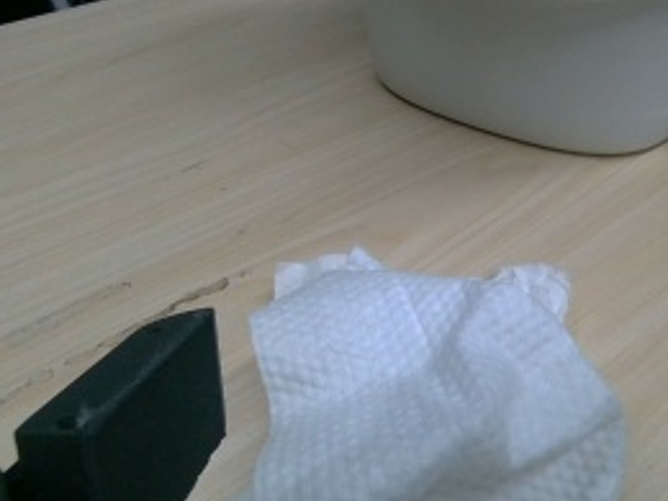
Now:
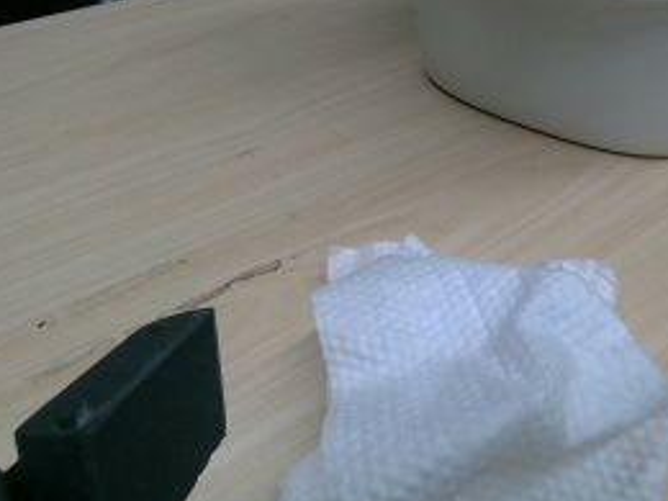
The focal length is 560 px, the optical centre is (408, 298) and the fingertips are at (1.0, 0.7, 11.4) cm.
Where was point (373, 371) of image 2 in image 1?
[314, 395]
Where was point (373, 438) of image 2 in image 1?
[307, 471]
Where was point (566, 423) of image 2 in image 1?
[508, 444]
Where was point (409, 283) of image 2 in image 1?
[352, 301]
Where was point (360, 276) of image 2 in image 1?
[301, 295]
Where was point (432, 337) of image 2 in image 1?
[375, 358]
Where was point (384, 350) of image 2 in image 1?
[325, 373]
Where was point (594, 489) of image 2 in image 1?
out of view
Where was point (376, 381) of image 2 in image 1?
[317, 406]
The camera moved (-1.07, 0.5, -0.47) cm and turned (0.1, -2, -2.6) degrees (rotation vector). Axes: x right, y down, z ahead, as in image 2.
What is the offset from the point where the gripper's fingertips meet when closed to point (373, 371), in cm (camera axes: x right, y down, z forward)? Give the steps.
Match in image 1: (314, 395)
Lens distortion: small
Without the rotation = (314, 395) rotated by (-0.1, 2, 2.6) degrees = (330, 392)
Disparity in x = 330 - 373 = -43 px
Pixels from centre = 330 - 408 = -78 px
Depth = (focal length * move right - pixels from centre * move ahead) / disparity = (560 * (-1.07) - (-78) * (-0.47)) / (-43) = (-599.2 - 36.66) / (-43) = -635.86 / (-43) = 14.8 cm
Right of the camera = (x - centre x) * depth / focal length = (373 - 408) * 14.8 / 560 = -0.9 cm
Down from the camera = (y - centre y) * depth / focal length = (371 - 298) * 14.8 / 560 = 1.9 cm
Offset = (right, down, depth) - fingertips = (-0.9, 1.9, 14.8) - (1.0, 0.7, 11.4) = (-1.9, 1.2, 3.4) cm
Between the fingers? no
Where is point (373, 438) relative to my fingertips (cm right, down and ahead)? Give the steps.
Match in image 1: (307, 471)
Lens distortion: small
Without the rotation = (307, 471) rotated by (-0.1, 2, 2.6) degrees = (319, 467)
Disparity in x = 319 - 373 = -54 px
Pixels from centre = 319 - 408 = -89 px
Depth = (focal length * move right - pixels from centre * move ahead) / disparity = (560 * (-1.07) - (-89) * (-0.47)) / (-54) = (-599.2 - 41.83) / (-54) = -641.03 / (-54) = 11.9 cm
Right of the camera = (x - centre x) * depth / focal length = (373 - 408) * 11.9 / 560 = -0.7 cm
Down from the camera = (y - centre y) * depth / focal length = (438 - 298) * 11.9 / 560 = 3.0 cm
Offset = (right, down, depth) - fingertips = (-0.7, 3.0, 11.9) - (1.0, 0.7, 11.4) = (-1.7, 2.3, 0.5) cm
Between the fingers? no
